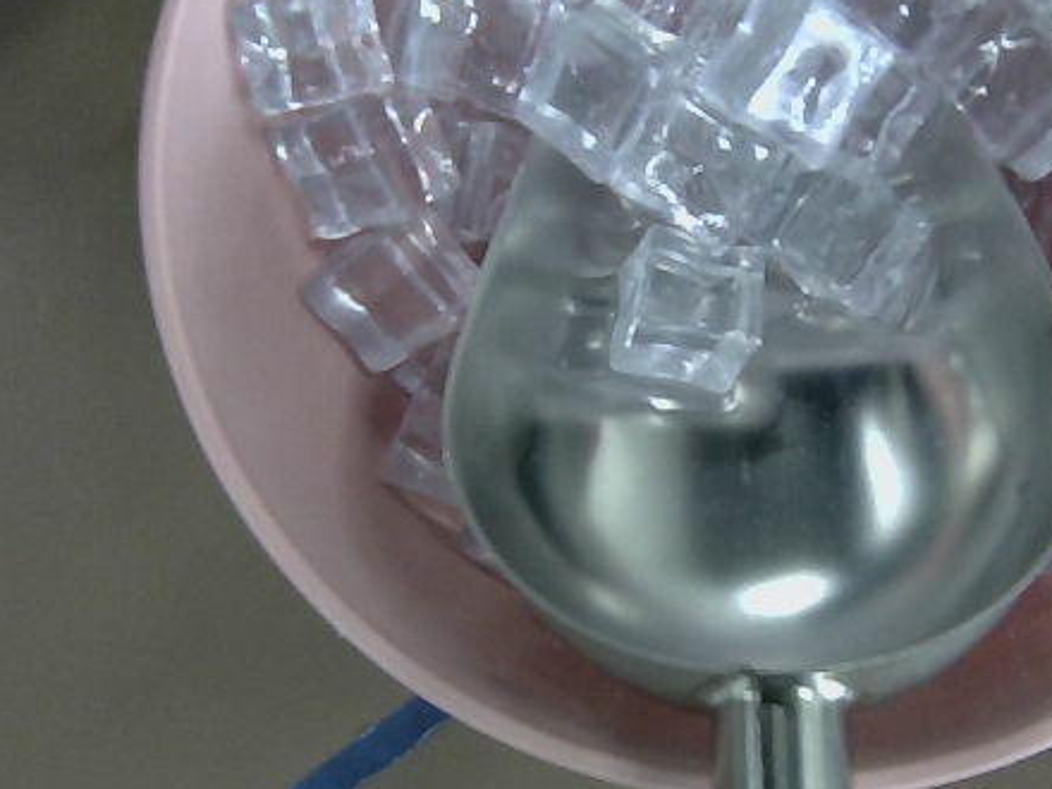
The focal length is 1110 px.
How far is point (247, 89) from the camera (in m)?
0.202
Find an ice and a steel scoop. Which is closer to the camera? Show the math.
Ice: at (307, 41), depth ≈ 20.4 cm
Steel scoop: at (778, 555), depth ≈ 15.9 cm
Comparison: 15.9 < 20.4
Answer: steel scoop
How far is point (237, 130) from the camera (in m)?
0.201
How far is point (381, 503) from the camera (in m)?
0.205
